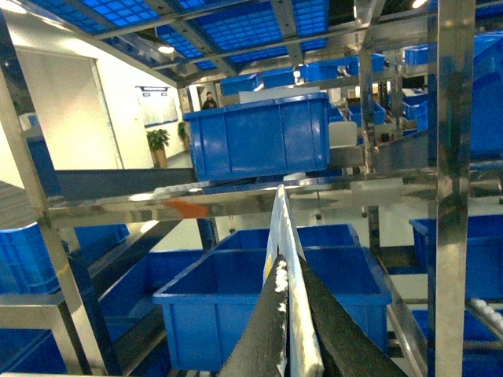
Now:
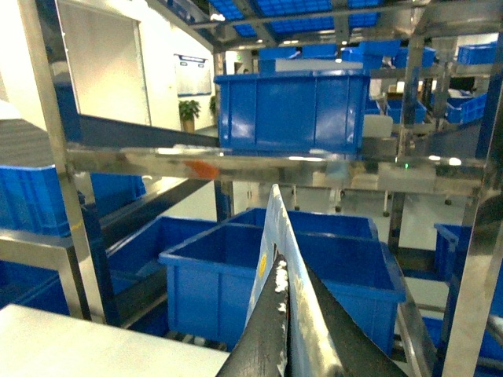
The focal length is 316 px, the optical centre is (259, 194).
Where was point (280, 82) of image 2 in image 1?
[246, 112]
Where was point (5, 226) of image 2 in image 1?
out of view
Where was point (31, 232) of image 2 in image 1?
[17, 294]
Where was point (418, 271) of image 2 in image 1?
[402, 267]
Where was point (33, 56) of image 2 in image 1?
[4, 124]
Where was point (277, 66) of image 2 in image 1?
[241, 98]
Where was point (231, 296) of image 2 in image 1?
[229, 324]
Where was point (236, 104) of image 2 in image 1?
[208, 138]
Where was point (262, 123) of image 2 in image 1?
[235, 152]
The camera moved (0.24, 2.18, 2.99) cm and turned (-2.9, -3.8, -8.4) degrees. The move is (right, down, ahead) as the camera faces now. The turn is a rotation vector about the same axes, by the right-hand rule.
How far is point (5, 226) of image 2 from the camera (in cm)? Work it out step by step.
Same point in image 1: out of view, so can't triangulate
Estimated depth ~ 75.3 cm
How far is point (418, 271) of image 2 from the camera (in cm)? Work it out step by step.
Same point in image 1: (402, 267)
Lens distortion: small
With the camera's turn undone = (402, 267) rotated by (2.9, 3.8, 8.4) degrees = (415, 274)
Shift in x = 415 - 418 = -3 px, too small to triangulate
Estimated depth ~ 112.9 cm
